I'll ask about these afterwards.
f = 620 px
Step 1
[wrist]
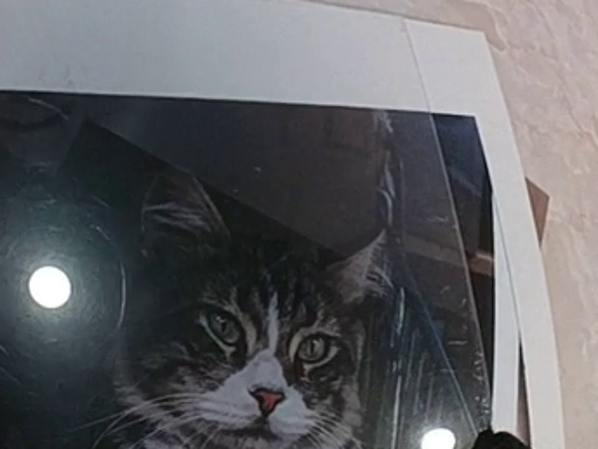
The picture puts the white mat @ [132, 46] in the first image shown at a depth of 22 cm.
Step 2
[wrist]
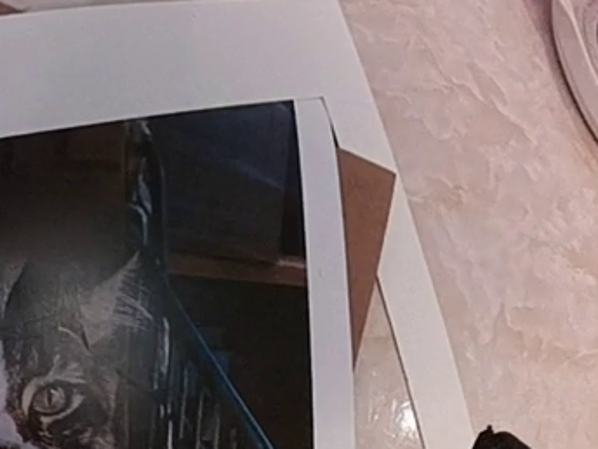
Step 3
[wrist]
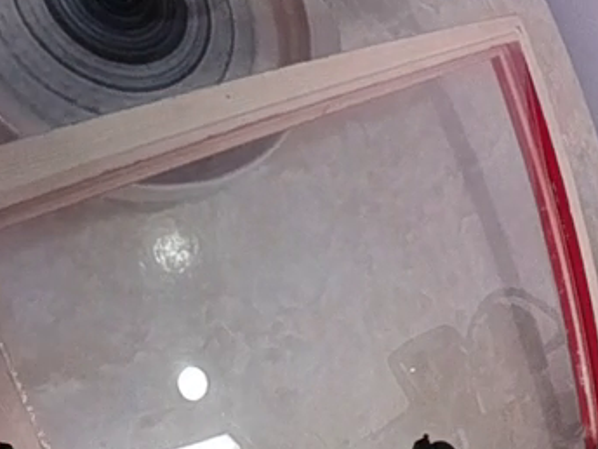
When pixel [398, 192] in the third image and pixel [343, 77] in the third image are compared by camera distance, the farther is pixel [398, 192] in the third image.
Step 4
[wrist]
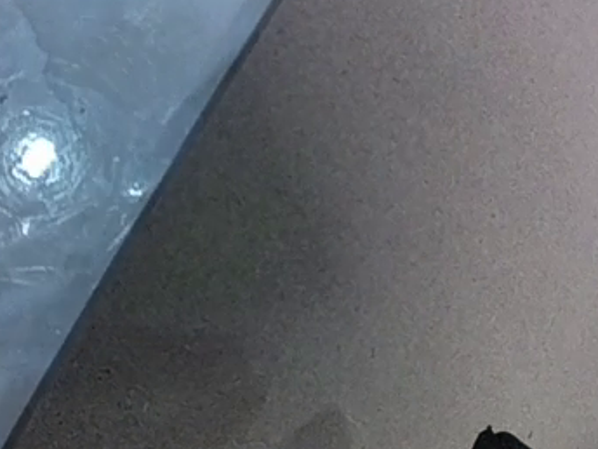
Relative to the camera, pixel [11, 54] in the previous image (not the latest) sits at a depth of 20 cm.
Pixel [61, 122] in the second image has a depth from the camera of 21 cm.
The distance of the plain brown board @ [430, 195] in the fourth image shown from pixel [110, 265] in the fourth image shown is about 8 cm.
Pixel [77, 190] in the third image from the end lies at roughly 20 cm from the camera.
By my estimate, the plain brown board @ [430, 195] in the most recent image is 15 cm from the camera.
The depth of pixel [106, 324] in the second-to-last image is 22 cm.
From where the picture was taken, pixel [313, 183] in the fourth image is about 13 cm away.
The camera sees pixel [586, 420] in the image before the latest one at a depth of 37 cm.
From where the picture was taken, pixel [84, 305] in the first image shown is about 19 cm away.
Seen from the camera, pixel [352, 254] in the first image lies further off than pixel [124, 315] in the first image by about 5 cm.
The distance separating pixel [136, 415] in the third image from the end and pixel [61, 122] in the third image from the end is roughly 11 cm.
